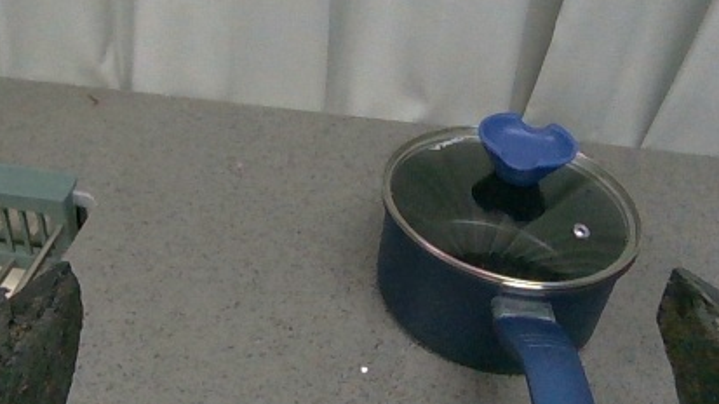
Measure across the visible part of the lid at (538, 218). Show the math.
Physical size ≈ 16.1 cm
Edges: (386, 186), (638, 239)
Size in the image = √((638 - 386)² + (239 - 186)²) = 258 px
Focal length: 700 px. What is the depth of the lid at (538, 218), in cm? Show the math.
Distance = focal length × physical size / size in the image = 700 × 16.1 / 258 = 43.7 cm
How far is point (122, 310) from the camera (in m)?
0.47
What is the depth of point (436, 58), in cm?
66.6
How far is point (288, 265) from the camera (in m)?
0.52
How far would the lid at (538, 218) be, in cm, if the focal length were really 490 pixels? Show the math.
Distance = focal length × physical size / size in the image = 490 × 16.1 / 258 = 30.6 cm
